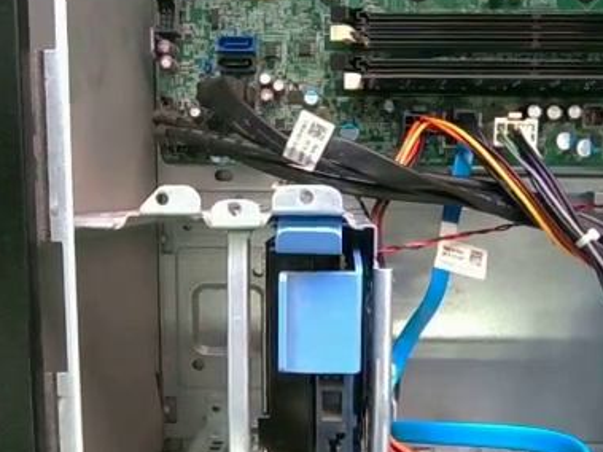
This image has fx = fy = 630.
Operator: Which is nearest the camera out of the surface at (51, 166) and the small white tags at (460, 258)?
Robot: The surface at (51, 166) is closer.
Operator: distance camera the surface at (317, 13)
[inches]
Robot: The surface at (317, 13) sits about 11.5 in away.
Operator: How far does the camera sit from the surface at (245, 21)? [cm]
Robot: Roughly 29.4 cm.
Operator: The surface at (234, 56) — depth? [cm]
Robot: Roughly 29.2 cm from the viewpoint.
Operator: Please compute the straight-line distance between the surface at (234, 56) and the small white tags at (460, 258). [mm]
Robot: Around 136 mm, point to point.
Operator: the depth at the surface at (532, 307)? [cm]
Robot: 31.3 cm.
